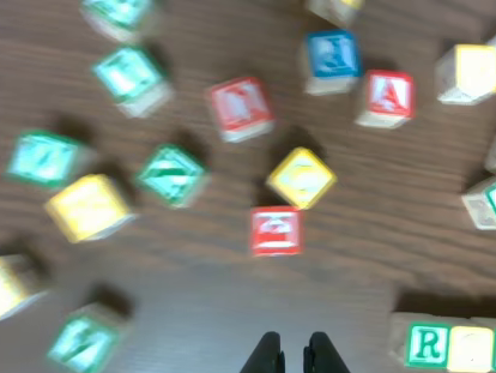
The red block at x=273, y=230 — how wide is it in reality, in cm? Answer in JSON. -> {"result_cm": 3.2}
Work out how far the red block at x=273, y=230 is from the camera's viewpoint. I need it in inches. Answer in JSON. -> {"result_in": 9.7}
